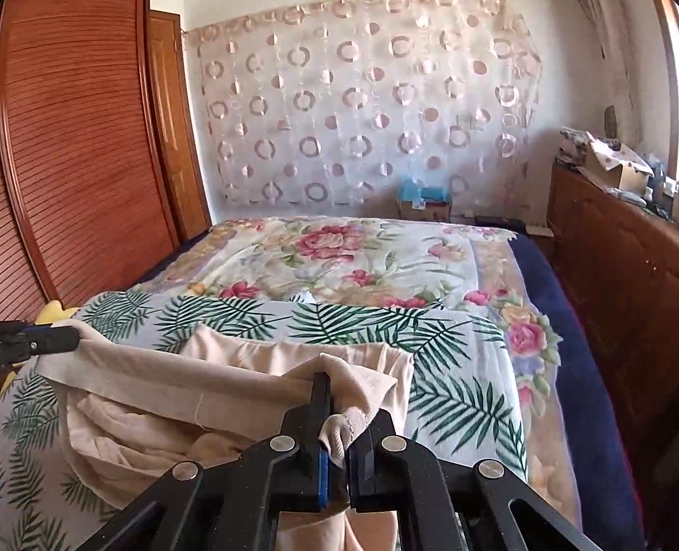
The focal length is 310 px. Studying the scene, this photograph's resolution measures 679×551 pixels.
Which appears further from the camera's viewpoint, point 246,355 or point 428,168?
point 428,168

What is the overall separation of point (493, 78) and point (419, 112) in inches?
20.60

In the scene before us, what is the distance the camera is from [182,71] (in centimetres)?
169.2

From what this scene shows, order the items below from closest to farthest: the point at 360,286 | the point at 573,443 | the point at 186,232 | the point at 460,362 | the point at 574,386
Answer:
the point at 460,362, the point at 573,443, the point at 574,386, the point at 360,286, the point at 186,232

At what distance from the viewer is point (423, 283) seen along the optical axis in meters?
0.924

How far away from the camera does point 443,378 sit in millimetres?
279

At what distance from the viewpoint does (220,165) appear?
6.855 ft

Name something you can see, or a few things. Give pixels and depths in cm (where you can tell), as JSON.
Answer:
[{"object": "wooden wardrobe", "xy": [58, 160]}, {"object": "cloth", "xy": [440, 388], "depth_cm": 26.9}, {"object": "curtain", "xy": [364, 98], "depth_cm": 169.0}, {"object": "garment", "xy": [175, 388]}]

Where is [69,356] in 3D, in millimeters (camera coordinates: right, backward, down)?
(-195, -159, 53)

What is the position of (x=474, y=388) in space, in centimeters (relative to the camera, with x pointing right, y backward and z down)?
(12.8, -26.2, 10.4)

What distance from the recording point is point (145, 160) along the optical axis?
106.8 cm

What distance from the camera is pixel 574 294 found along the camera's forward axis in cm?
136.9

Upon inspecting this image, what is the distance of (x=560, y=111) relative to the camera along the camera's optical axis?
139.5 centimetres

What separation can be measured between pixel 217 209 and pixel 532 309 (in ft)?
7.222

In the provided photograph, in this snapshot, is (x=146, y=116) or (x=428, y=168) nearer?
(x=146, y=116)

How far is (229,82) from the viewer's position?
5.787ft

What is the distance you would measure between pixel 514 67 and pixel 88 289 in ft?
7.679

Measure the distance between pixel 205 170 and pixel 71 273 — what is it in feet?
5.162
